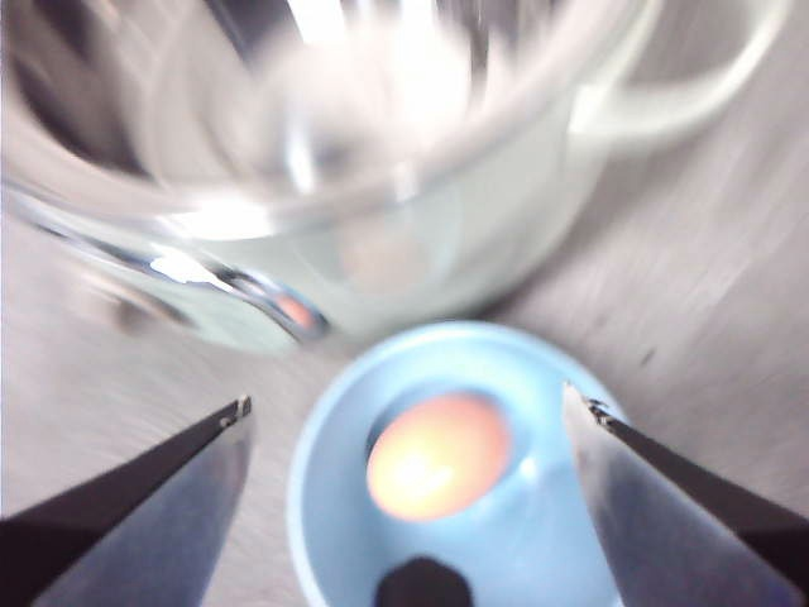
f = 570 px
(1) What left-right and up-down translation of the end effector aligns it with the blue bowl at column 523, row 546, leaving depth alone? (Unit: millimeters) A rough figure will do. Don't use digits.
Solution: right by forty-four millimetres, down by one hundred one millimetres
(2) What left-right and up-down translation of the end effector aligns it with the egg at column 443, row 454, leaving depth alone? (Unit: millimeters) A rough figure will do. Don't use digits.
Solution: right by eleven millimetres, down by sixty-two millimetres
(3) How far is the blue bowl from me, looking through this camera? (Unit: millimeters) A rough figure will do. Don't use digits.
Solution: two hundred twenty-eight millimetres
